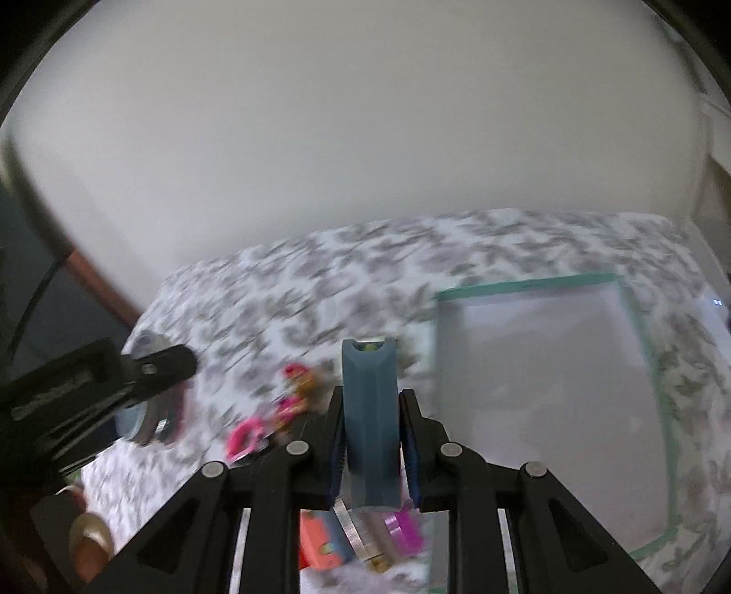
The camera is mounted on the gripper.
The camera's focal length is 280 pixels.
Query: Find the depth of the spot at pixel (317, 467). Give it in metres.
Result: 0.073
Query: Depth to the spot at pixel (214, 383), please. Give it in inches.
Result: 14.5
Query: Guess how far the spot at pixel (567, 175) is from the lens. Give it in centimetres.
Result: 32.1
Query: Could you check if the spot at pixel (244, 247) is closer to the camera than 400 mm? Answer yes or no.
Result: No.
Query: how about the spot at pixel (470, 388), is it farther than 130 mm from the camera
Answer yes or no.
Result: Yes.
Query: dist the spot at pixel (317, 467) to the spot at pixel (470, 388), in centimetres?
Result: 21.2
